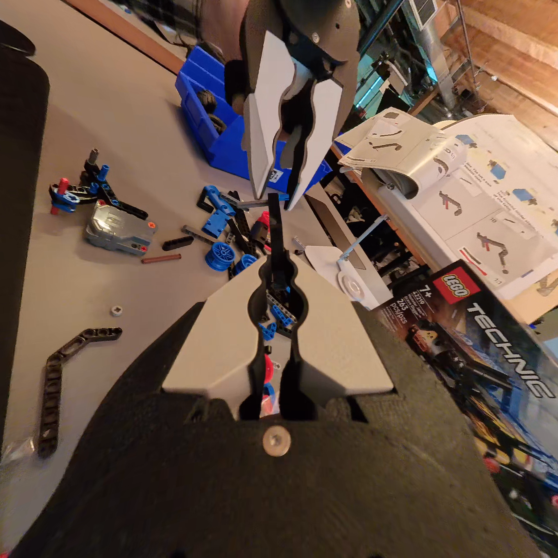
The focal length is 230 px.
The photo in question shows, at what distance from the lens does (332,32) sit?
0.547ft

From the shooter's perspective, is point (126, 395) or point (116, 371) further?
point (116, 371)

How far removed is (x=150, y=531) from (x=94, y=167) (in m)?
0.263

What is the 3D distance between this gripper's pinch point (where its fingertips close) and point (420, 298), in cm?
19.9

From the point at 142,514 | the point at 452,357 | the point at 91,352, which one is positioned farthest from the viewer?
the point at 452,357

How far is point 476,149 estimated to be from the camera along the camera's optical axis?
1.322 ft

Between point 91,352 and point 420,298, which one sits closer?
point 91,352

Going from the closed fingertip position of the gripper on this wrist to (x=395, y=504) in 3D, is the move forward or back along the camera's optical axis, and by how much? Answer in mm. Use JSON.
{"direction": "back", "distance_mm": 111}

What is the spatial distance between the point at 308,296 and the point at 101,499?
0.078m

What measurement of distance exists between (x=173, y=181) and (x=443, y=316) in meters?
0.376

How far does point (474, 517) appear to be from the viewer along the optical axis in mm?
40

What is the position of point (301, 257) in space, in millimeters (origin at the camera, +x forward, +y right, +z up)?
(438, 42, 40)

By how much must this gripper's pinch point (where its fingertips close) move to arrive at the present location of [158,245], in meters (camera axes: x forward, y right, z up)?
(0.100, -0.130, 0.021)

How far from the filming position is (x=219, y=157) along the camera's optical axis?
0.404 m

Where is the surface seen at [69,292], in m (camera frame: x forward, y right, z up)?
(0.176, -0.158, -0.010)

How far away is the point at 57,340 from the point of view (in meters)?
0.157

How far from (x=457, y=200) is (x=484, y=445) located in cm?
32.7

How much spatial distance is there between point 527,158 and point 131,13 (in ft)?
2.802

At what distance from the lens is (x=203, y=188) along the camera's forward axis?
0.354 m

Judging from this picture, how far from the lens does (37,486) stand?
0.120m

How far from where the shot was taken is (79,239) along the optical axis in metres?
0.203

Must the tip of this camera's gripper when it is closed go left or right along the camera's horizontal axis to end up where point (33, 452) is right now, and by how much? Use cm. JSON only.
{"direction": "left", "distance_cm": 13.2}

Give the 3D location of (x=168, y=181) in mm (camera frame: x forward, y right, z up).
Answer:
(323, -152, 135)

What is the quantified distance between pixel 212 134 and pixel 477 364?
1.516ft

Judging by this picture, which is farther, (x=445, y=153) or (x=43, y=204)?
(x=445, y=153)

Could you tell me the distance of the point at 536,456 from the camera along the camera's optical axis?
196 millimetres

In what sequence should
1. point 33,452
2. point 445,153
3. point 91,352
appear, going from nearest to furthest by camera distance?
1. point 33,452
2. point 91,352
3. point 445,153
